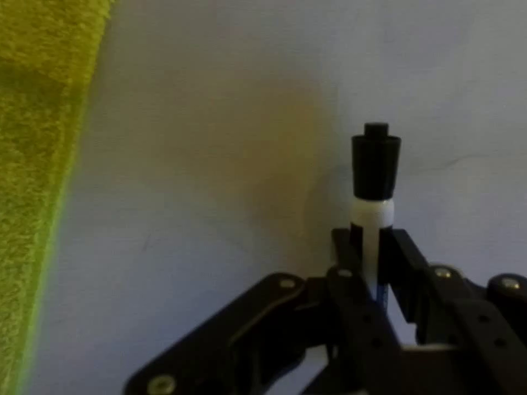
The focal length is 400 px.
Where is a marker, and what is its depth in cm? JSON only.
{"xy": [375, 146], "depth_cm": 14.3}
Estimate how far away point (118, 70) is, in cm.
15.6
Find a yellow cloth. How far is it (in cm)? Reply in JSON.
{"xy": [21, 43], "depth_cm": 14.7}
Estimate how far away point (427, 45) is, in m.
0.162
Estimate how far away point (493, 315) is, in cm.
9.9
